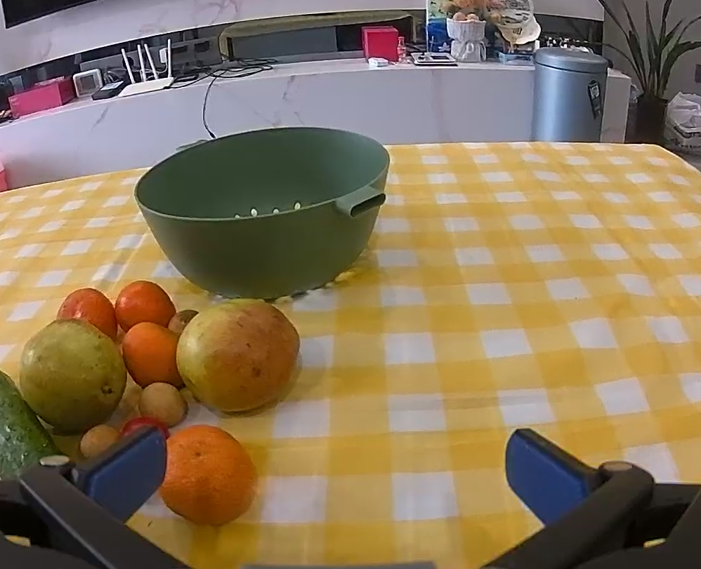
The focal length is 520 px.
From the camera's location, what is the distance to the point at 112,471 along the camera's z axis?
0.322 ft

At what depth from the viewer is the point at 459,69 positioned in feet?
5.453

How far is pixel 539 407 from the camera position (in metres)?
0.274

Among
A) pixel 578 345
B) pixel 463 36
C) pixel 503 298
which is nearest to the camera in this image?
pixel 578 345

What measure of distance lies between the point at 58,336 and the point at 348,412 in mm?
166

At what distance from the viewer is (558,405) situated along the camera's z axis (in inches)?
10.76

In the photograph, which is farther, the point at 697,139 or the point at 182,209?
the point at 697,139

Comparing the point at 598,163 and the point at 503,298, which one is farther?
the point at 598,163

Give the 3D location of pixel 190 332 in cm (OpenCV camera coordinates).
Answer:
(-8.4, 2.5, 26.6)

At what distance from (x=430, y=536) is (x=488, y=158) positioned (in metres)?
0.481

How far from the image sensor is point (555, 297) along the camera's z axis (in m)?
0.360

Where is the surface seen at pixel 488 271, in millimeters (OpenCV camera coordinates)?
(105, -10, 392)

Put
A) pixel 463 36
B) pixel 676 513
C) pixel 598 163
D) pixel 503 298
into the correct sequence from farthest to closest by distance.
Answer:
pixel 463 36 → pixel 598 163 → pixel 503 298 → pixel 676 513

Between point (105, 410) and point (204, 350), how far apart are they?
2.67 inches

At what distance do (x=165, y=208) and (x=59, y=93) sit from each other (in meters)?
1.832

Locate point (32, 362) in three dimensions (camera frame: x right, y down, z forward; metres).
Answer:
(-0.174, 0.041, 0.249)

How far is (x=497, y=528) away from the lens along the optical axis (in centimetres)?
21.5

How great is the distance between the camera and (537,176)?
551 millimetres

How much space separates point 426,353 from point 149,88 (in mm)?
1734

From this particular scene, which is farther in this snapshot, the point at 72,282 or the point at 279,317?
the point at 72,282

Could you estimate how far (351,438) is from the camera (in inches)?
10.46

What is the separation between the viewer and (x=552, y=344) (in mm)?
317

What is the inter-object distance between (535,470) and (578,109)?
1.653 m
